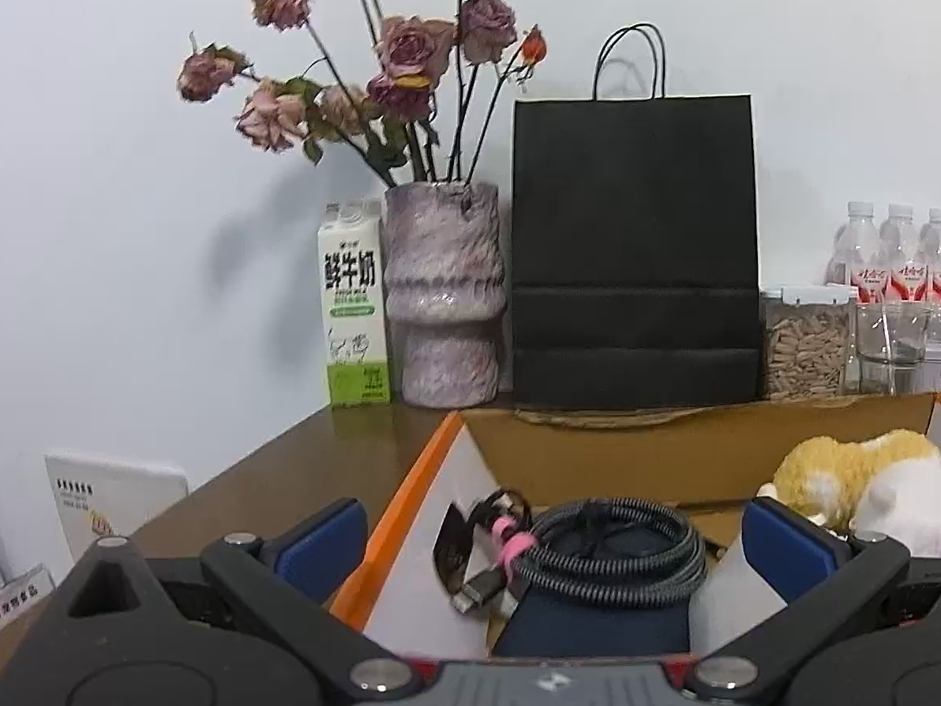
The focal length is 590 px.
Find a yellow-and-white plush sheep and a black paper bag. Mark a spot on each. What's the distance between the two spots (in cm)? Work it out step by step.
Yellow-and-white plush sheep: pixel (901, 484), depth ~ 24.1 cm
Black paper bag: pixel (636, 255), depth ~ 60.1 cm
Offset across the image ~ 18.3 cm
Depth offset = 60.1 - 24.1 = 36.0 cm
Straight-line distance = sqrt(offset across the image**2 + depth offset**2) = sqrt(18.3**2 + 36.0**2) = 40.4 cm
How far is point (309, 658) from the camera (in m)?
0.061
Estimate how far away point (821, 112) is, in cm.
65.5
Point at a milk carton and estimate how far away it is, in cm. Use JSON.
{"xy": [356, 310], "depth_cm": 64.9}
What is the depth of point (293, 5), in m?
0.494
